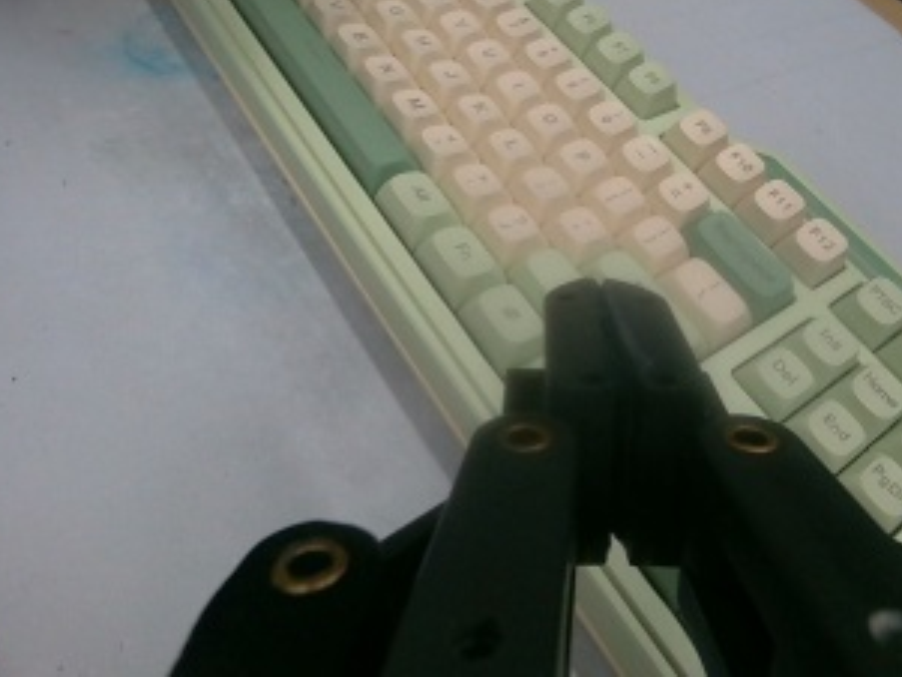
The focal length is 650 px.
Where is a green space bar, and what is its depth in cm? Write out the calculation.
Location: (343, 109)
Edges: (294, 85), (333, 56)
Span in pixels = sqrt((333 - 294)^2 + (85 - 56)^2) = 49 px
Physical span ≈ 1.6 cm
Depth = focal length * physical span / span in pixels = 650 * 1.6 / 49 = 21.2 cm
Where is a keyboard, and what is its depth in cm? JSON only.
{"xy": [507, 160], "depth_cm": 20.4}
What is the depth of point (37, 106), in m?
0.210
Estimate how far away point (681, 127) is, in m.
0.226
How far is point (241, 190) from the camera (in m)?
0.210
